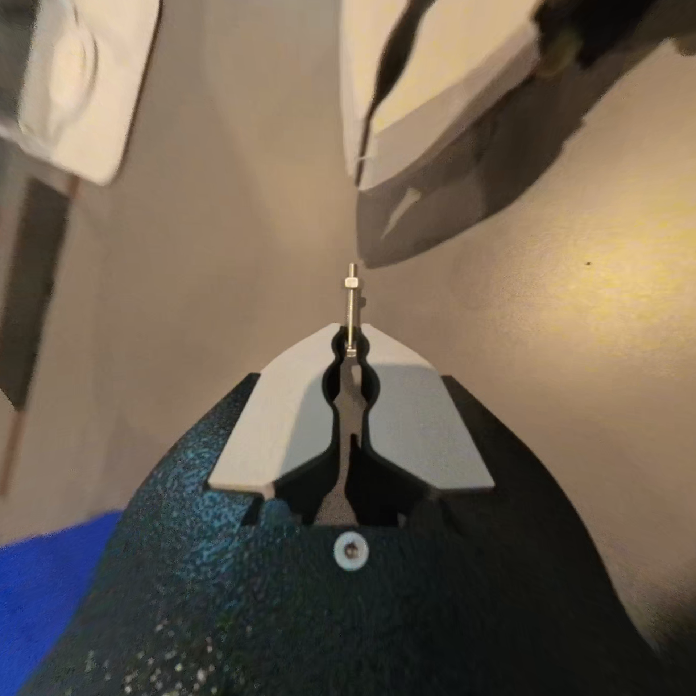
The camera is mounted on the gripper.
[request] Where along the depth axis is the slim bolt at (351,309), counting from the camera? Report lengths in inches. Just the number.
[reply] 6.1
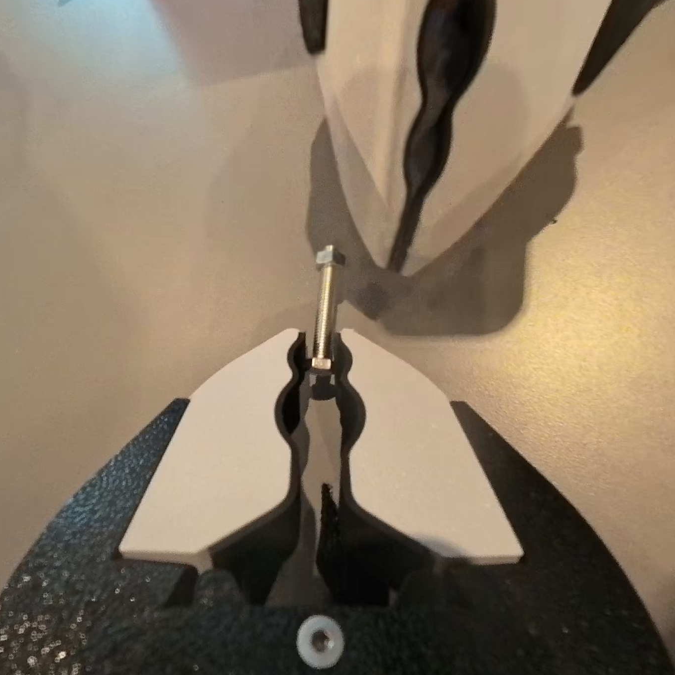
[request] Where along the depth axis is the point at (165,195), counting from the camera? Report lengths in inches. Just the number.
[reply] 7.8
